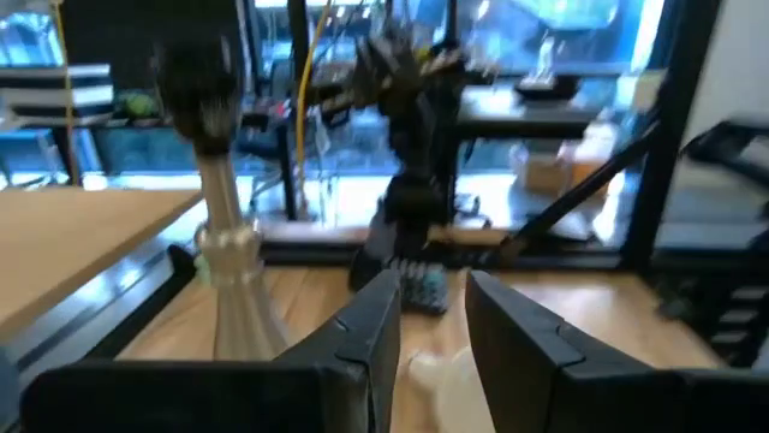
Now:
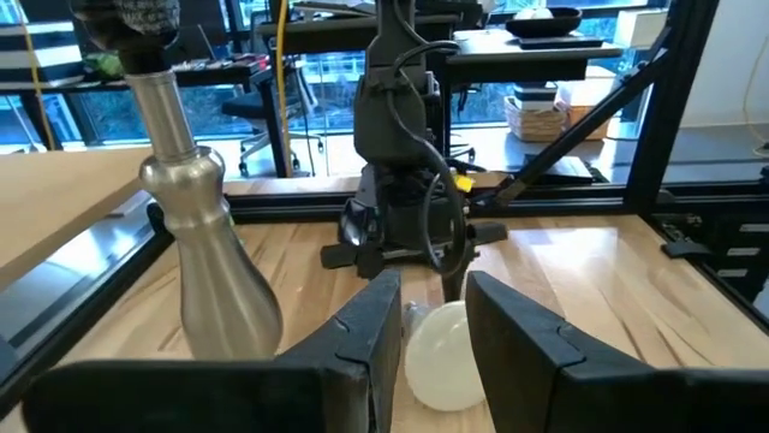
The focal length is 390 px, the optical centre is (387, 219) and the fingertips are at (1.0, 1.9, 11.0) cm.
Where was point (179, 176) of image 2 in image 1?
[226, 243]
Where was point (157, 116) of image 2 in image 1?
[214, 190]
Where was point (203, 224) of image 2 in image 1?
[241, 281]
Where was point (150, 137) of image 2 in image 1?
[206, 207]
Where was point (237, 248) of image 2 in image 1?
[266, 301]
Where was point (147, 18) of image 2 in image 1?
[221, 125]
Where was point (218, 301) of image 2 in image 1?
[245, 345]
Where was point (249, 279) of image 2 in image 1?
[272, 327]
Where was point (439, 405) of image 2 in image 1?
out of view
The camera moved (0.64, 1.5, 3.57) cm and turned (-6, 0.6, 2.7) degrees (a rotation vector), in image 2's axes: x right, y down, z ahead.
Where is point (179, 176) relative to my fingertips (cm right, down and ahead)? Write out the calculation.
Same point in image 1: (226, 243)
Lens distortion: small
Without the rotation = (226, 243) rotated by (6, -0.6, -2.7) degrees = (222, 210)
Parallax in x = 222 - 179 = 43 px
Pixels from centre = 222 - 387 = -165 px
Depth = (focal length × move right - pixels from centre × move ahead) / parallax = (390 × 0.64 - (-165) × 3.57) / 43 = (249.6 - (-589.05)) / 43 = 838.65 / 43 = 19.5 cm
Right of the camera = (x - centre x) × depth / focal length = (179 - 387) × 19.5 / 390 = -10.4 cm
Down from the camera = (y - centre y) × depth / focal length = (176 - 219) × 19.5 / 390 = -2.1 cm
Offset = (right, down, depth) - fingertips = (-10.4, -2.1, 19.5) - (1.0, 1.9, 11.0) = (-11.4, -4.0, 8.5) cm
Between the fingers? no
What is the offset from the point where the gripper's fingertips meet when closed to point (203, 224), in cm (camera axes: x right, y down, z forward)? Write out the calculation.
Same point in image 1: (241, 281)
Lens distortion: small
Without the rotation = (241, 281) rotated by (6, -0.6, -2.7) degrees = (240, 247)
Parallax in x = 240 - 203 = 37 px
Pixels from centre = 240 - 387 = -147 px
Depth = (focal length × move right - pixels from centre × move ahead) / parallax = (390 × 0.64 - (-147) × 3.57) / 37 = (249.6 - (-524.79)) / 37 = 774.39 / 37 = 20.9 cm
Right of the camera = (x - centre x) × depth / focal length = (203 - 387) × 20.9 / 390 = -9.9 cm
Down from the camera = (y - centre y) × depth / focal length = (224 - 219) × 20.9 / 390 = 0.3 cm
Offset = (right, down, depth) - fingertips = (-9.9, 0.3, 20.9) - (1.0, 1.9, 11.0) = (-10.9, -1.6, 9.9) cm
Between the fingers? no
